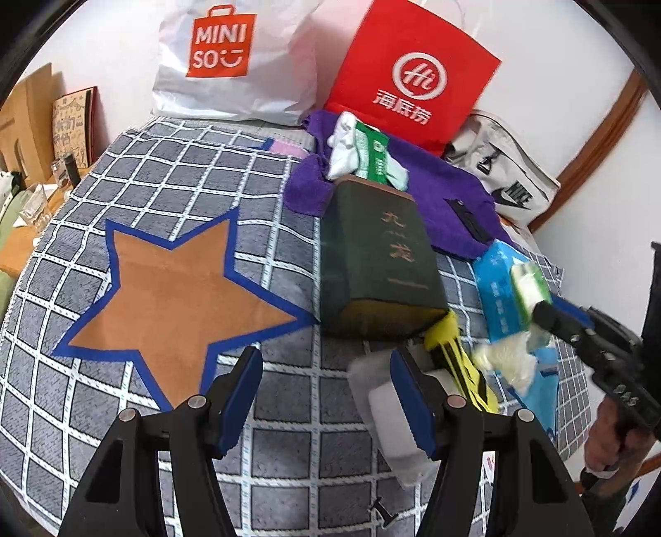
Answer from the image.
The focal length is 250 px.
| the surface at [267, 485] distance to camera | 118 mm |
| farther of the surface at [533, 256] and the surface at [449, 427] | the surface at [533, 256] |
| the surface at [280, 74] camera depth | 230 mm |
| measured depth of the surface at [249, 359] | 102 mm |
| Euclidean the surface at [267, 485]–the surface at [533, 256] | 647 mm |
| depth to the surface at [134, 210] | 176 mm |
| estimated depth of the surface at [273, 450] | 131 mm |
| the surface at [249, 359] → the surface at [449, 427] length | 82 mm |
